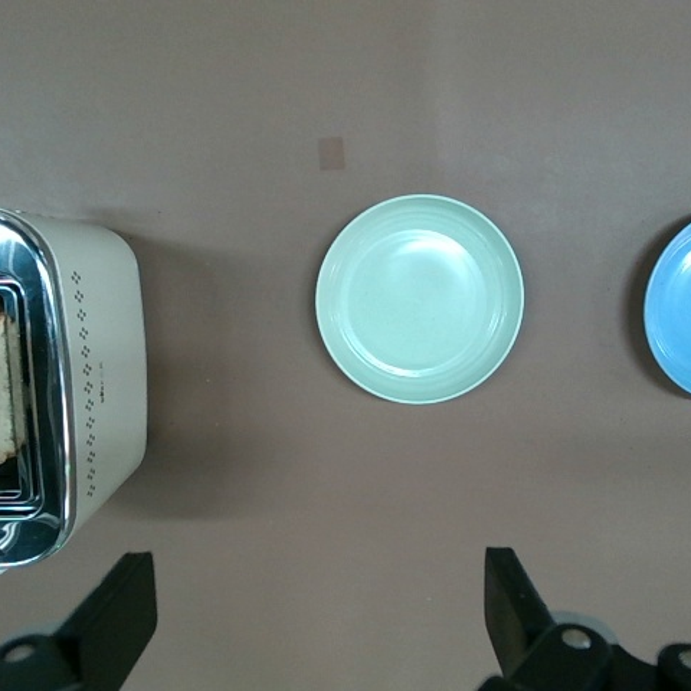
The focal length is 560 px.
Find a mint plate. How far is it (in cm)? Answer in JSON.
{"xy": [422, 298], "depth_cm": 54.7}
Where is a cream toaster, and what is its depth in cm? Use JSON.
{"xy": [97, 362], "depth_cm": 41.9}
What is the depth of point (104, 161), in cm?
51.8
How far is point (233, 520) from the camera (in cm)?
57.8
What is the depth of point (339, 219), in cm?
53.8
